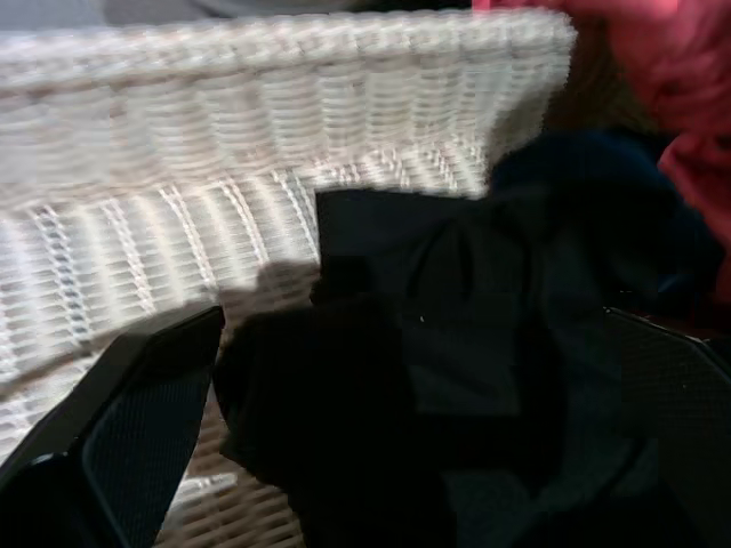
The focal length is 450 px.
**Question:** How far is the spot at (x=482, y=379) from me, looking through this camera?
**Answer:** About 15.4 cm.

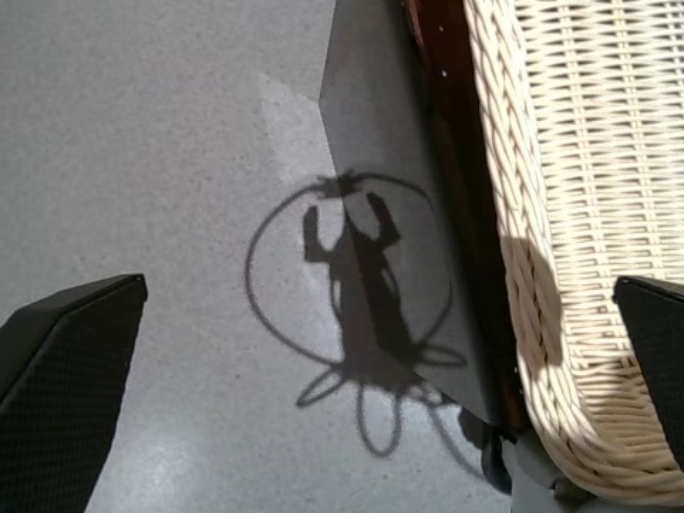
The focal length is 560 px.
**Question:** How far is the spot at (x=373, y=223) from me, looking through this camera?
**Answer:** About 48.3 cm.

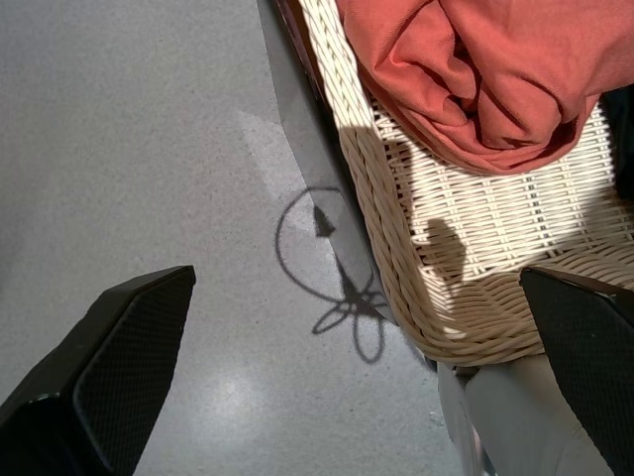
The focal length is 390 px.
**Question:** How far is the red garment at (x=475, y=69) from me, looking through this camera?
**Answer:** About 17.7 cm.

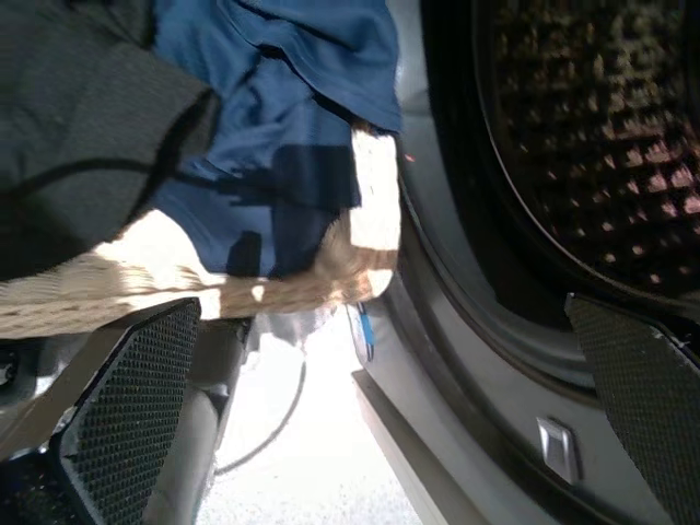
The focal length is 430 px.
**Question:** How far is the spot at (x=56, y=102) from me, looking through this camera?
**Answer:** About 21.8 cm.

